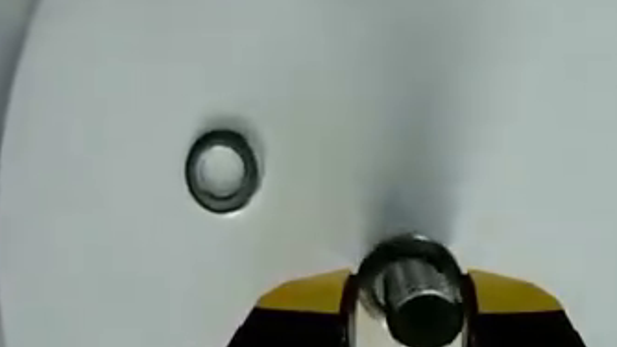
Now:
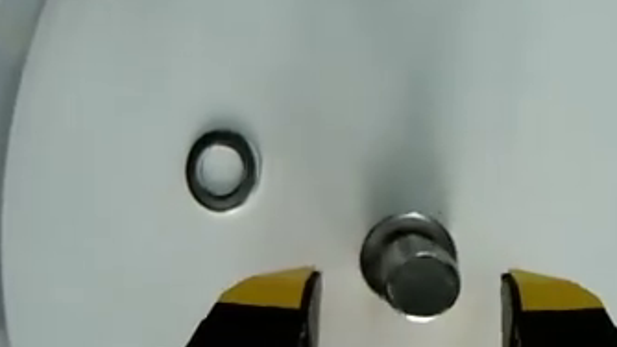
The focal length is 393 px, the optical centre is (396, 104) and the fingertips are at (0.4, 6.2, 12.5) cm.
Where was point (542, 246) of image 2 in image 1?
[524, 258]
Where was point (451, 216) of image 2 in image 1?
[451, 237]
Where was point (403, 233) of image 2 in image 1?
[406, 255]
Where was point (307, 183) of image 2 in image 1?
[307, 192]
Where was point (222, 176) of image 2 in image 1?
[222, 177]
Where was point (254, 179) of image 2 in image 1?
[255, 183]
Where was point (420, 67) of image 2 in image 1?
[428, 79]
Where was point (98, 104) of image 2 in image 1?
[96, 96]
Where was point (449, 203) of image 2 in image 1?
[450, 223]
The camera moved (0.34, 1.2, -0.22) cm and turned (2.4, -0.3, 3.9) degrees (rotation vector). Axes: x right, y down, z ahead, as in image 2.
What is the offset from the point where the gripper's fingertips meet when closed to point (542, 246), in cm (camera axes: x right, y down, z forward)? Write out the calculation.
In image 1: (524, 258)
Lens distortion: too large to triangulate
Depth ≈ 15.1 cm
Right of the camera ≈ 6.2 cm
Down from the camera ≈ 6.0 cm
From the fingertips = (right, down, depth) - fingertips = (6.2, 6.0, 15.1) - (0.4, 6.2, 12.5) = (5.8, -0.2, 2.6) cm
Between the fingers? no
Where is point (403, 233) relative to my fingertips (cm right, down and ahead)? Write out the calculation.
In image 1: (406, 255)
Lens distortion: too large to triangulate
Depth ≈ 13.7 cm
Right of the camera ≈ 0.3 cm
Down from the camera ≈ 4.7 cm
From the fingertips = (right, down, depth) - fingertips = (0.3, 4.7, 13.7) - (0.4, 6.2, 12.5) = (-0.1, -1.5, 1.2) cm
Between the fingers? maybe
